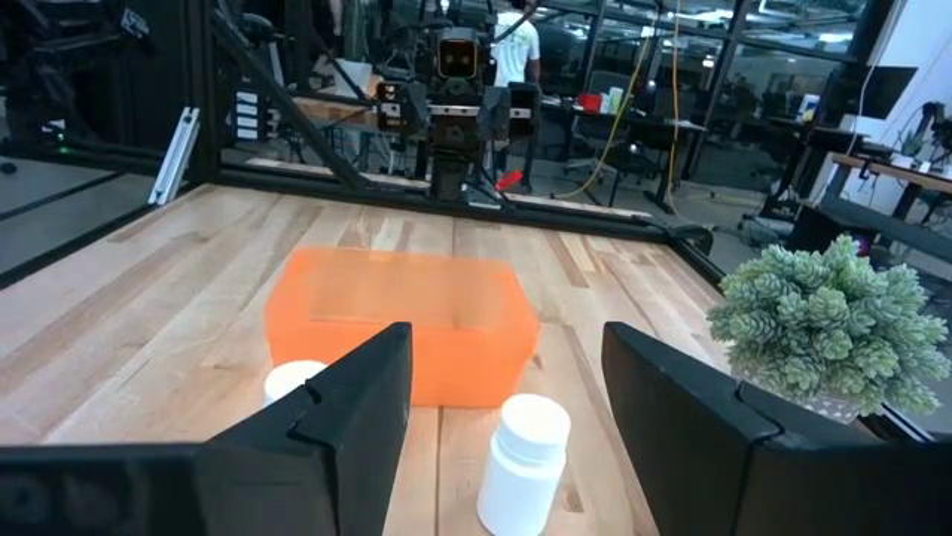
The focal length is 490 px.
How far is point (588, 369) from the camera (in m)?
0.42
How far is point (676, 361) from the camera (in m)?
0.08
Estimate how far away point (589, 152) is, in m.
3.63
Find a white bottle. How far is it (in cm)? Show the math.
Location: (527, 444)
Opposite edges: (488, 459), (560, 474)
Span in pixels = sqrt((560 - 488)**2 + (474 - 459)**2) = 74 px
Actual span ~ 3.6 cm
Depth = focal length * actual span / span in pixels = 490 * 3.6 / 74 = 23.8 cm
